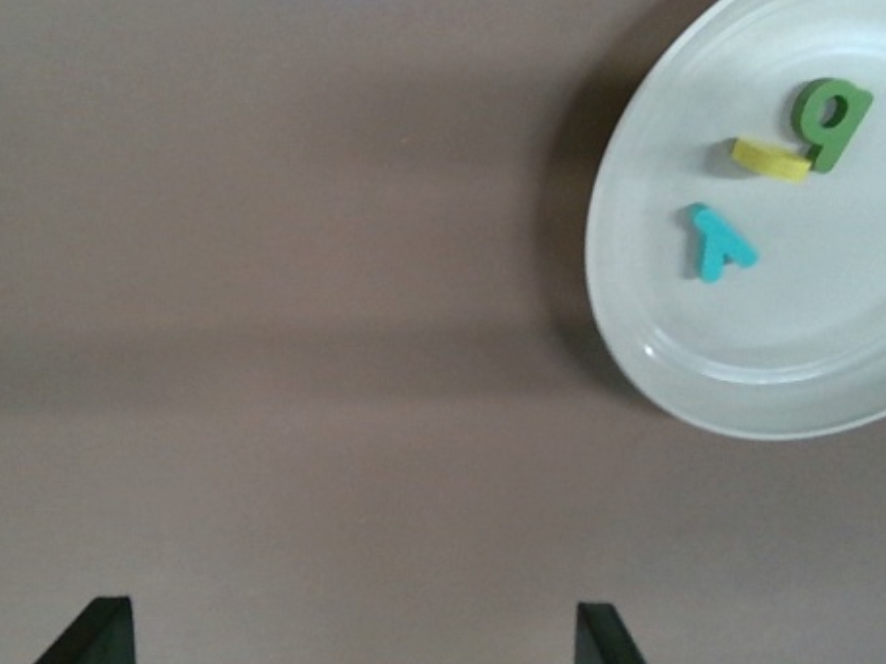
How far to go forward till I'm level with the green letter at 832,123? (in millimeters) 134 millimeters
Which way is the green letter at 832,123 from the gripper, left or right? right
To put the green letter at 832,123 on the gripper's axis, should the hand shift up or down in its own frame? up
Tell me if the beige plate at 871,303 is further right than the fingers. yep
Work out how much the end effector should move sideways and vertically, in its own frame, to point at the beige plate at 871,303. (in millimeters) right 213 millimeters, then up 58 millimeters
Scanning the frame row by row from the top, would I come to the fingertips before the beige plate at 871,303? nope
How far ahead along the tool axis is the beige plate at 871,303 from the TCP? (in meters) 0.167 meters
